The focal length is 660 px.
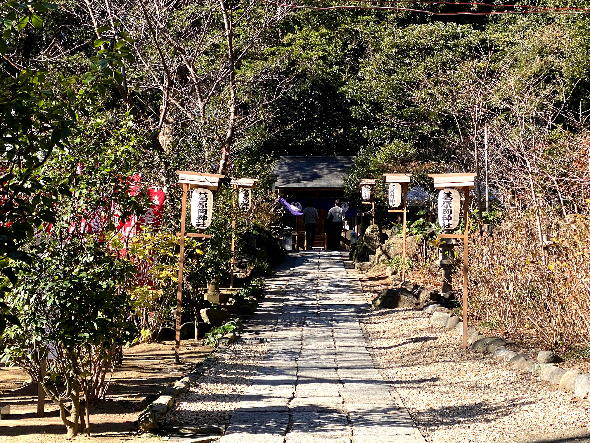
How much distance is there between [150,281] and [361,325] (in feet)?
13.3

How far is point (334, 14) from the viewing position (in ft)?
76.7

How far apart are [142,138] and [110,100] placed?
10829mm

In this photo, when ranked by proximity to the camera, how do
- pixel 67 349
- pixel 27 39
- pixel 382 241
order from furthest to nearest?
pixel 382 241 > pixel 27 39 > pixel 67 349

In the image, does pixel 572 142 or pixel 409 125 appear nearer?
pixel 572 142

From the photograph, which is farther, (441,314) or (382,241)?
(382,241)

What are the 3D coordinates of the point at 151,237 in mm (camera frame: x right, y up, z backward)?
(-1530, -170, -7103)

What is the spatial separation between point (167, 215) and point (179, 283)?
1.90 m

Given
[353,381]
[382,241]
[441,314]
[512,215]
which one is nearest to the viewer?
[353,381]

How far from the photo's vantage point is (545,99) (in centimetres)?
1552

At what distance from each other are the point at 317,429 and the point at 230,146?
7936 mm

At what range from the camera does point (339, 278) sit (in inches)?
637

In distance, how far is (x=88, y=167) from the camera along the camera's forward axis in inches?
198

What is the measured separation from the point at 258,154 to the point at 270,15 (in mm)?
10497

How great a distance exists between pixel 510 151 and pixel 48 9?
38.1 ft

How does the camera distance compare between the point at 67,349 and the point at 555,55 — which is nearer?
the point at 67,349

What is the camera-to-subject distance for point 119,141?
5.46m

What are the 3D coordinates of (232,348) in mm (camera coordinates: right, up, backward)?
(-796, -1631, -8494)

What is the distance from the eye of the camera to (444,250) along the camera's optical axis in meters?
11.6

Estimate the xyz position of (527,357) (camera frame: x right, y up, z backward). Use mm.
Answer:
(2475, -1451, -6958)

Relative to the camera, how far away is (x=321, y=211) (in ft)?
84.8

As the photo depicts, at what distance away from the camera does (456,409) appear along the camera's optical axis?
18.9ft

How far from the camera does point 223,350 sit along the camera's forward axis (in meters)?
8.42
